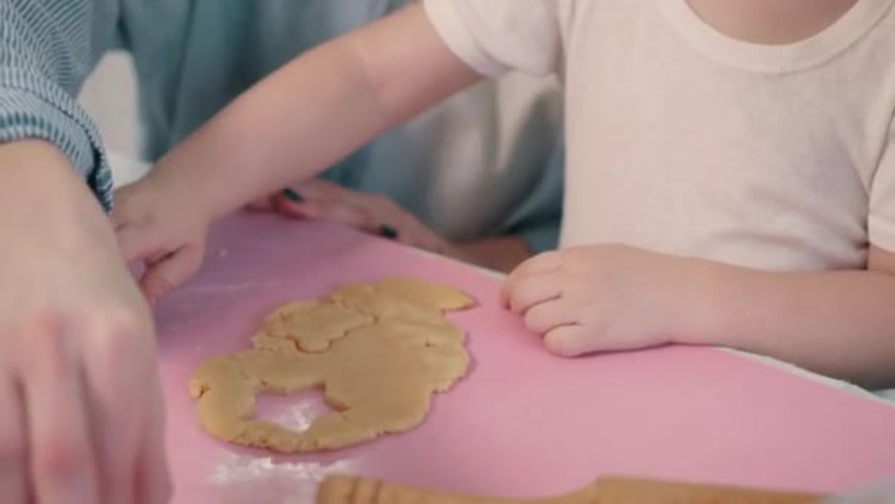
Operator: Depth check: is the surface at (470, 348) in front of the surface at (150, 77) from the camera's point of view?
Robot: Yes
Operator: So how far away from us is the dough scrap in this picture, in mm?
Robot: 831 mm
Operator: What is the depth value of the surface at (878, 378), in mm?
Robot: 886 mm
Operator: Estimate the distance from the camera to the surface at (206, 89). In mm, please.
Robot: 1056 mm
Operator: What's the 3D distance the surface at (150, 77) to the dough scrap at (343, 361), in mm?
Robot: 307 mm
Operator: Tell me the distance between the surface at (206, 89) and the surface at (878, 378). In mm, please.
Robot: 433 mm
